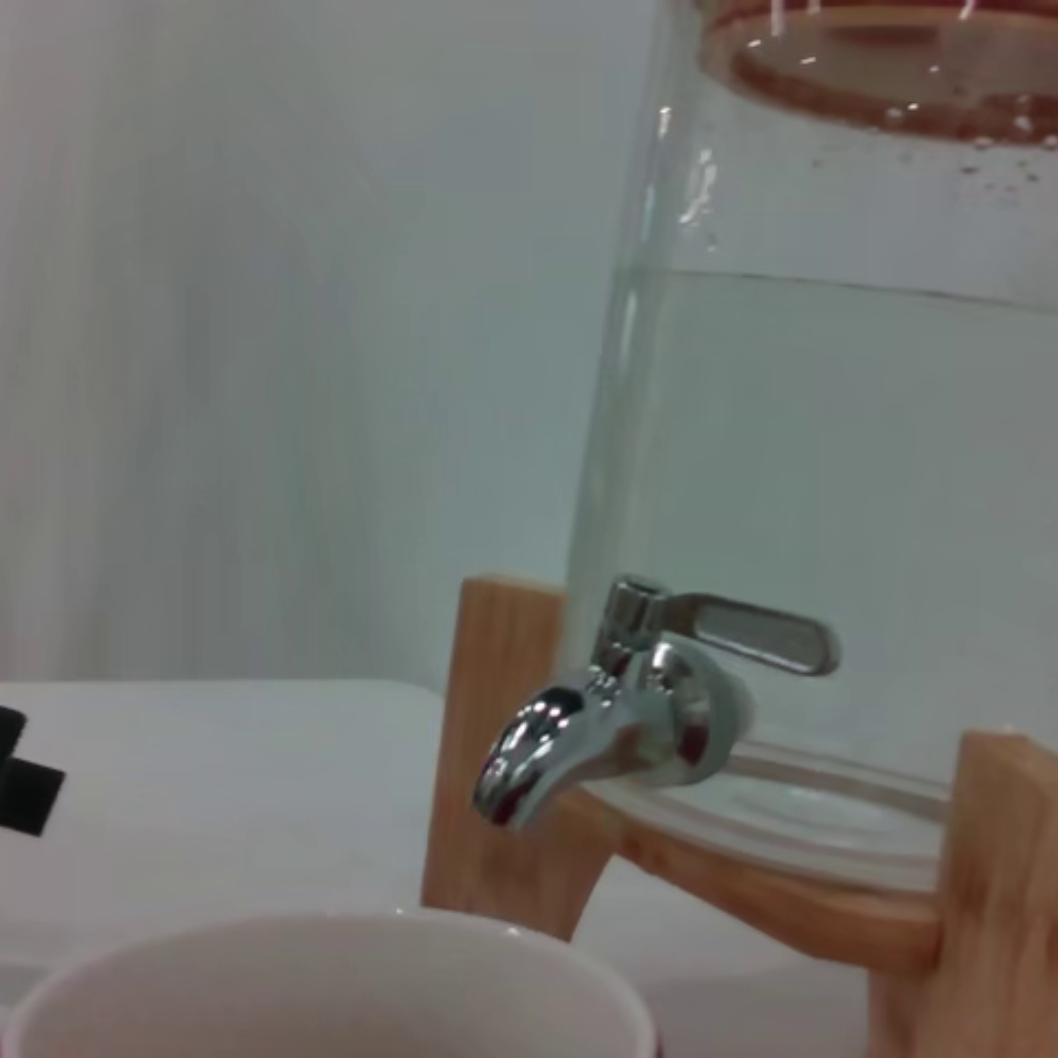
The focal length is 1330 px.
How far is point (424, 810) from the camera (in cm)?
65.7
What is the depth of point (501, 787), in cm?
29.2
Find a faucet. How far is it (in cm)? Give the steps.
Pixel: (653, 710)
Edges: (498, 824), (748, 604)
Size in pixels = √((748 − 498)² + (824 − 604)²) = 333 px
True size ≈ 7.7 cm
Depth = focal length × true size ÷ size in pixels = 1330 × 7.7 ÷ 333 = 30.8 cm
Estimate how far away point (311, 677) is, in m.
0.949
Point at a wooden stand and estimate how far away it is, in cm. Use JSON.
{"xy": [975, 959], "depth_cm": 28.3}
